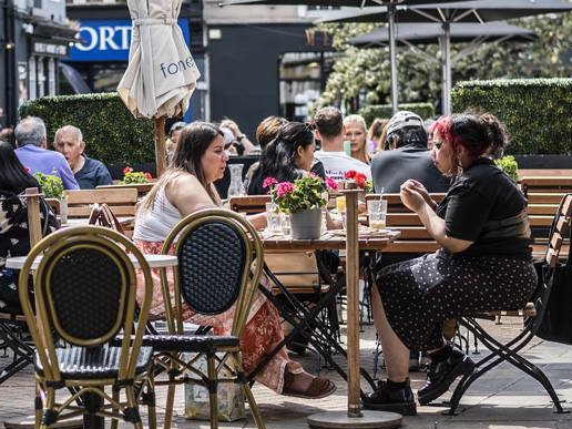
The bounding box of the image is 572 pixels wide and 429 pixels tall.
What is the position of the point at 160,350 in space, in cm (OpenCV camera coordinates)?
(-53, 57, 948)

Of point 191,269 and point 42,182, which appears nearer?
point 191,269

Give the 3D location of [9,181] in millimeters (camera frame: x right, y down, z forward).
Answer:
(-1419, -171, 11642)

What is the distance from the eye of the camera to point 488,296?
10798 millimetres

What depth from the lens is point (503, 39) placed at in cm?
3188

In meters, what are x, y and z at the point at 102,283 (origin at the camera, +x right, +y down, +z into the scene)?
(-0.68, 0.25, 8.36)

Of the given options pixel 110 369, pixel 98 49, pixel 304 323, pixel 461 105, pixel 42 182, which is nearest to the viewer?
pixel 110 369

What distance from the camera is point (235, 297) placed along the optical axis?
9.66 m

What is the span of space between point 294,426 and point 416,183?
1.32 meters

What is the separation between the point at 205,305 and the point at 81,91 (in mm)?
47533

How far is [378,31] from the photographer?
3037 centimetres

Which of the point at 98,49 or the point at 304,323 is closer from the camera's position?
the point at 304,323

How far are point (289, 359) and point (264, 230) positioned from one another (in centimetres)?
112

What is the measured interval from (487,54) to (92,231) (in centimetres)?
3769

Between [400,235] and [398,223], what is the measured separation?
281mm

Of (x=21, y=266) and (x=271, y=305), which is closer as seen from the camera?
(x=21, y=266)

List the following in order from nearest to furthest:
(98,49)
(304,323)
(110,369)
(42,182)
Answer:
1. (110,369)
2. (304,323)
3. (42,182)
4. (98,49)

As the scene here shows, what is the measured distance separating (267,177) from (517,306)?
9.81 feet

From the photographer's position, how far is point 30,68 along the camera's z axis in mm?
47519

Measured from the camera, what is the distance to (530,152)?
18.7 m

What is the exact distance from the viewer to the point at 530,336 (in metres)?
10.8

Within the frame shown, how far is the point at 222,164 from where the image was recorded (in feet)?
37.7

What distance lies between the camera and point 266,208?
39.6 ft
